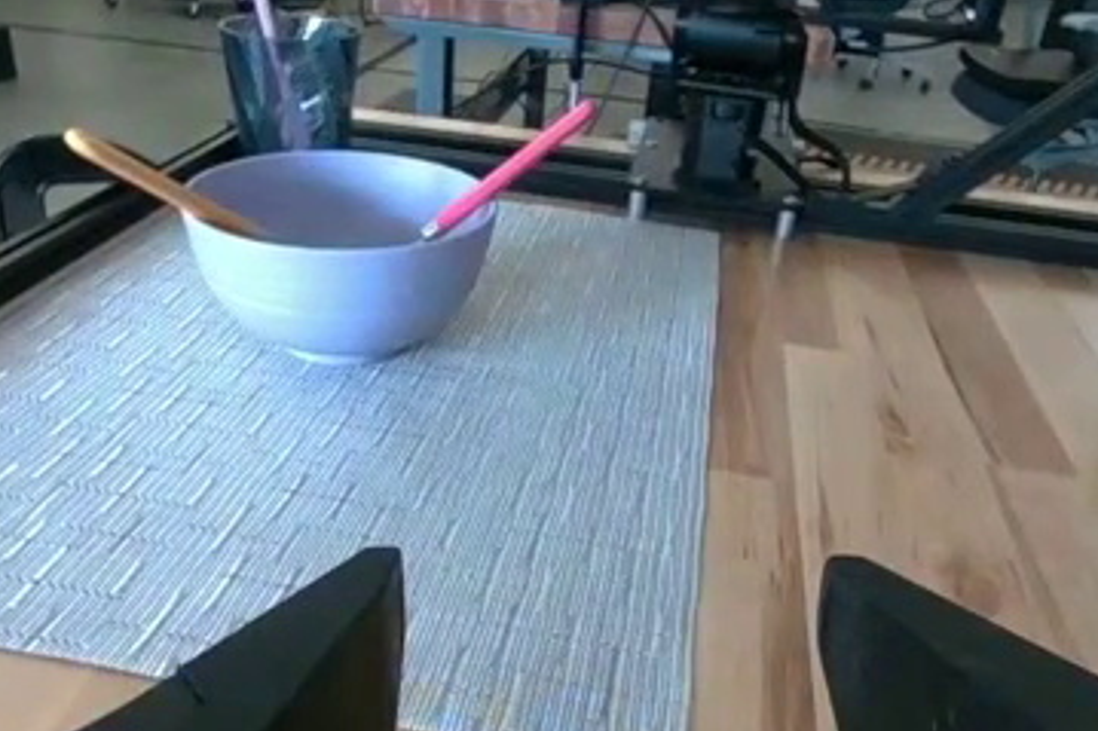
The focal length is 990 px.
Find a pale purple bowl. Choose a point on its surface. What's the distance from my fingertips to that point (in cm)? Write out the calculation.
Where the fingertips would meet: at (633, 607), depth: about 11.0 cm
Pale purple bowl: at (322, 289), depth: about 43.1 cm
Forward = object depth - fingertip depth = 43.1 - 11.0 = 32.1 cm
Right of the fingertips: about -10.5 cm
Down from the fingertips: about -8.2 cm
Total distance = sqrt(forward^2 + right^2 + down^2) = sqrt(32.1^2 + (-10.5)^2 + (-8.2)^2) = 34.8 cm
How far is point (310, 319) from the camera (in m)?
0.445
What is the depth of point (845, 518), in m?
0.412
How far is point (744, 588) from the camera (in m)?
0.367
